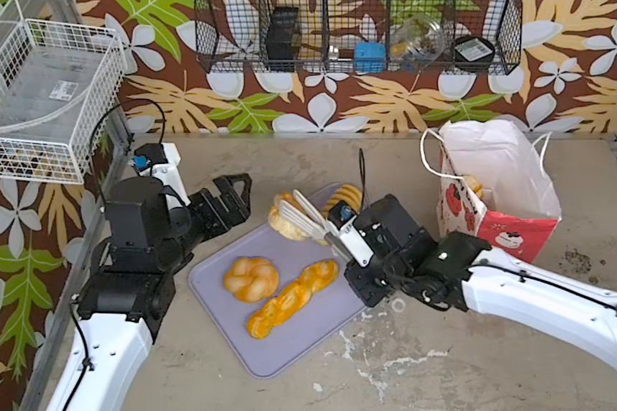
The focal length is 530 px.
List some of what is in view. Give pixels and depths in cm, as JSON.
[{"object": "round braided bun", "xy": [249, 280], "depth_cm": 96.3}, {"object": "black round container", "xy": [472, 50], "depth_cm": 97.5}, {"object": "white wire basket", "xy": [38, 95], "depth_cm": 81.0}, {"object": "blue box in basket", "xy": [369, 57], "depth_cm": 97.0}, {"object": "black box in basket", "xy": [281, 34], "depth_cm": 102.8}, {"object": "clear glass bowl", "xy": [421, 45], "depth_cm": 97.1}]
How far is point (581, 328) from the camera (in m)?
0.492
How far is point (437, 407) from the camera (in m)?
0.851
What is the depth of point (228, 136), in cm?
127.9
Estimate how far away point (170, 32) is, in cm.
106.2
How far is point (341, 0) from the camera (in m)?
0.982
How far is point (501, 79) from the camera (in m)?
1.165
